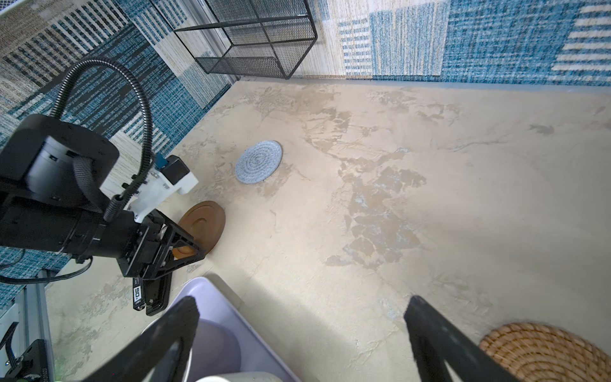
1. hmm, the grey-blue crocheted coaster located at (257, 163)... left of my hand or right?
For the grey-blue crocheted coaster located at (257, 163), it's left.
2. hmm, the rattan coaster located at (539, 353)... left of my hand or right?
For the rattan coaster located at (539, 353), it's right.
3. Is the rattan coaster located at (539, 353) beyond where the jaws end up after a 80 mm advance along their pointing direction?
no
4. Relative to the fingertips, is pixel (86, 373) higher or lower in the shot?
Pixel (86, 373) is lower in the shot.
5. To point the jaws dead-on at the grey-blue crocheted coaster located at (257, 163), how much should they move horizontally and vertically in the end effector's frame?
To center the grey-blue crocheted coaster located at (257, 163) on the tool axis, the gripper moves 8.3 cm to the left and 6.6 cm down.
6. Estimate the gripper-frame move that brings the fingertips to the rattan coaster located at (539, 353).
The fingertips will meet the rattan coaster located at (539, 353) after a gripper-frame move of 19.5 cm to the right, 10.4 cm down and 3.6 cm forward.
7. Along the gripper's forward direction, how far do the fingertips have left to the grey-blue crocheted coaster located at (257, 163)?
Approximately 34.6 cm.
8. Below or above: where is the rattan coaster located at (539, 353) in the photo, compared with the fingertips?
In the photo, the rattan coaster located at (539, 353) is below the fingertips.
